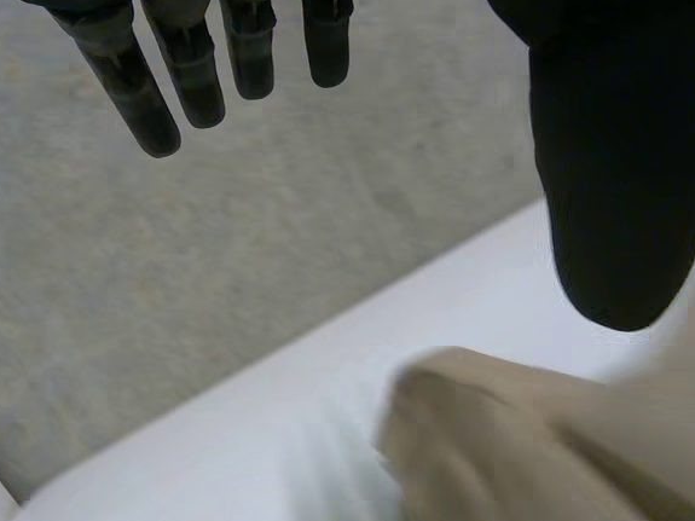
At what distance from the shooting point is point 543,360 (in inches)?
14.75

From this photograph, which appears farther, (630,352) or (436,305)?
(436,305)

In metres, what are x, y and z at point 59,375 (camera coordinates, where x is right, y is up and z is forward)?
(-0.356, -0.142, 0.580)

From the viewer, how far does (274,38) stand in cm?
58.3

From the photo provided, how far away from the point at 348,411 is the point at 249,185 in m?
0.31

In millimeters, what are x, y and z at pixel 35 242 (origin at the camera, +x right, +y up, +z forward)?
(-370, 22, 552)

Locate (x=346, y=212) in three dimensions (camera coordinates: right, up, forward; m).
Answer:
(-0.002, 0.065, 0.636)

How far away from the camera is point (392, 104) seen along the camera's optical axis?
0.63 meters

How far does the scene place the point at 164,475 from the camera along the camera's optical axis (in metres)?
0.48

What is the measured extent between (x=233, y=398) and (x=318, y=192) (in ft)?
0.91

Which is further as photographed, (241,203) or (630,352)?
(241,203)

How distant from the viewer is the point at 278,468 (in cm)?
40.4

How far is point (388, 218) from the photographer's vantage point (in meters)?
0.65

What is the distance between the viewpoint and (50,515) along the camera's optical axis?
0.51 metres

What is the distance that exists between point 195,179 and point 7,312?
0.27m

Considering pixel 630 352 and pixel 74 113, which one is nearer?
pixel 630 352

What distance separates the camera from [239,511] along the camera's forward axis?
378 millimetres

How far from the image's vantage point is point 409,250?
665mm

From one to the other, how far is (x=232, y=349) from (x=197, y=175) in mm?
229

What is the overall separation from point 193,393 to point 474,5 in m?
0.64

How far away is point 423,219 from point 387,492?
40.8 centimetres
